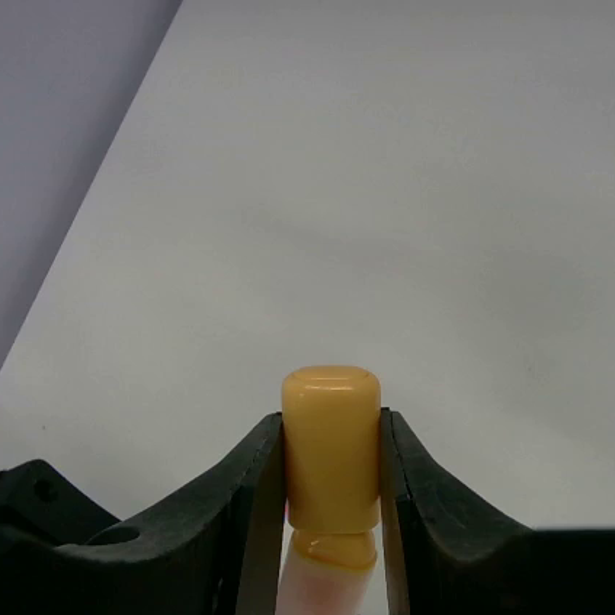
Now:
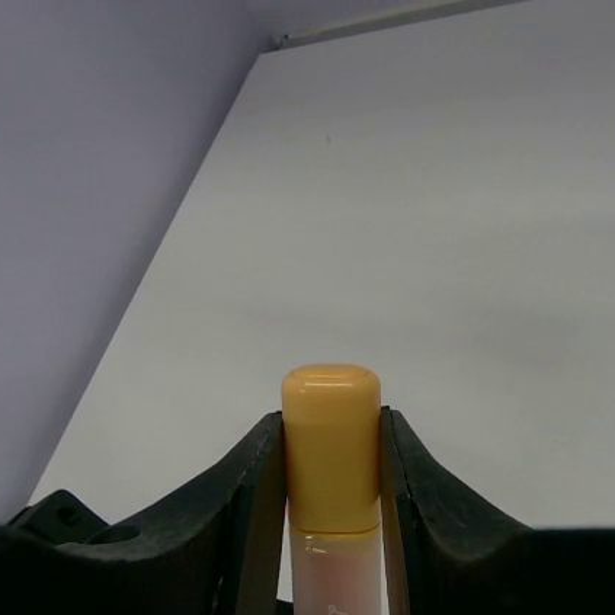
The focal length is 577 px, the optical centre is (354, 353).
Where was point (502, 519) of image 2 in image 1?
on the gripper
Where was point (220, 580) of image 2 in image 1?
on the gripper
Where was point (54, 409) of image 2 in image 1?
[12, 295]
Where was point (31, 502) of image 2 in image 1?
out of view
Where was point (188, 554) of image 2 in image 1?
on the gripper
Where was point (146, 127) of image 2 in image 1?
out of view
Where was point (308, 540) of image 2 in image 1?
moved
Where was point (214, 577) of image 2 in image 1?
on the gripper
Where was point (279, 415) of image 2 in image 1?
on the gripper
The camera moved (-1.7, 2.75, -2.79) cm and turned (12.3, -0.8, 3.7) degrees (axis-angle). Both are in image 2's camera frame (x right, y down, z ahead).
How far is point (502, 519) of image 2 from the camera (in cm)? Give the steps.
Match in image 1: it moves with the camera, so can't triangulate
Depth by eye ≈ 8.1 cm
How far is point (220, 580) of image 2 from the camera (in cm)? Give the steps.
Match in image 1: it moves with the camera, so can't triangulate
Depth by eye ≈ 7.4 cm
